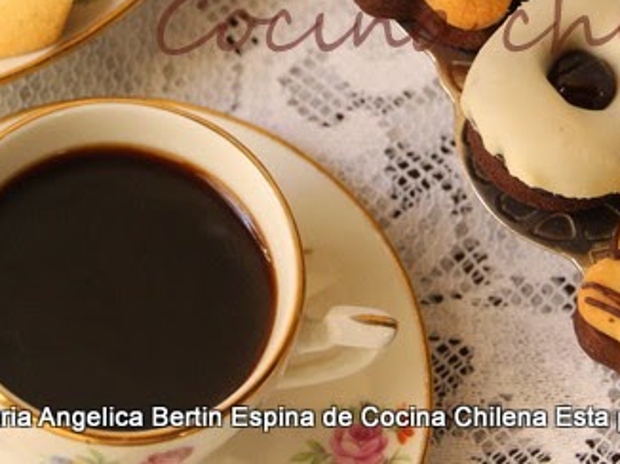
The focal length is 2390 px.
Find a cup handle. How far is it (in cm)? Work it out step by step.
Pixel: (337, 345)
Opposite edges: (278, 381), (392, 316)
Span in the image = sqrt((392 - 278)^2 + (381 - 316)^2) = 131 px
Actual span: about 2.6 cm
Depth = focal length * actual span / span in the image = 2390 * 2.6 / 131 = 47.4 cm
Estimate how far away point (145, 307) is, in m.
0.462
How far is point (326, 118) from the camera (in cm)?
54.9
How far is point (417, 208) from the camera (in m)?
0.537
